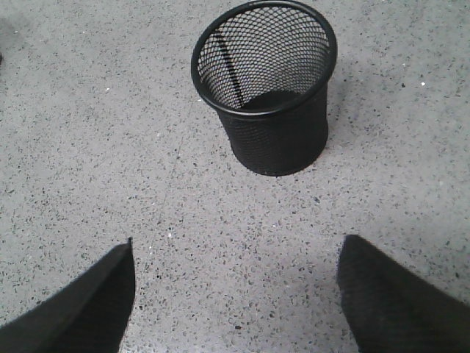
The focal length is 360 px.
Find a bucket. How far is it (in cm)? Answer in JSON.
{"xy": [269, 87], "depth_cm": 30.9}
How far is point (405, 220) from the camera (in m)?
0.25
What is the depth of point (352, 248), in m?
0.10
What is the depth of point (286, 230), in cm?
26.8
